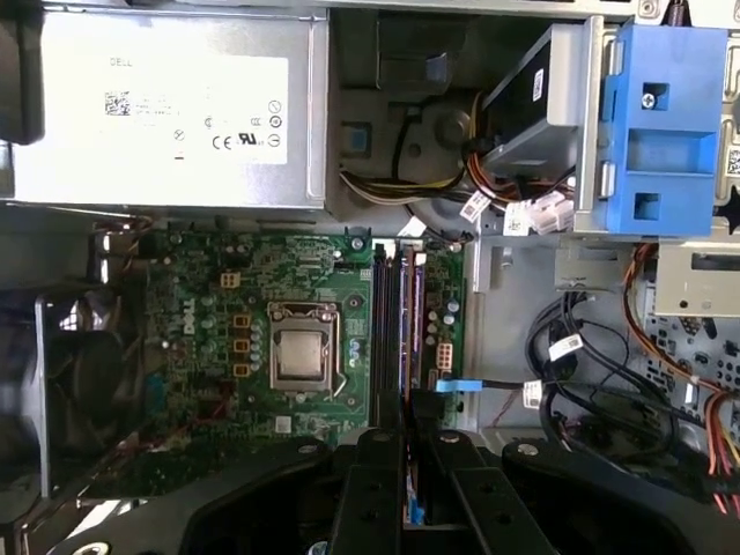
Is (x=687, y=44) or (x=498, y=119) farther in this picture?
(x=498, y=119)

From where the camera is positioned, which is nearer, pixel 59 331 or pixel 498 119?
pixel 59 331

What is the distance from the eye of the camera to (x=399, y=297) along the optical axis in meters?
0.333

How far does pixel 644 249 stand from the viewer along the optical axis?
269mm

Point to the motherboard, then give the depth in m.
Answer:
(232, 301), 0.337 m

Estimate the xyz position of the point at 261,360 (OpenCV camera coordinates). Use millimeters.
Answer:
(-81, 58, 340)

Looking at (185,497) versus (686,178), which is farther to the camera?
(686,178)

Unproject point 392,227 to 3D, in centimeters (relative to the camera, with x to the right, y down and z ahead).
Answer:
(1.6, -4.1, 34.3)

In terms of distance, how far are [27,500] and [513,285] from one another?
32.8 centimetres

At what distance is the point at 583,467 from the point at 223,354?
0.943 ft

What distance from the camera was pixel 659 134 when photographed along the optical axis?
7.30 inches

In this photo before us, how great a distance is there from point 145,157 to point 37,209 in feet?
0.244

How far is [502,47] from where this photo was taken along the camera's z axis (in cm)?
22.1

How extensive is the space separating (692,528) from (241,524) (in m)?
0.083

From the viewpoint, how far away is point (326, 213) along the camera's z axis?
0.227 metres

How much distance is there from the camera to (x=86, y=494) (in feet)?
0.914

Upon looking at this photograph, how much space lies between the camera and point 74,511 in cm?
27.3

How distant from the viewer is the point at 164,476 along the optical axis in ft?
0.969
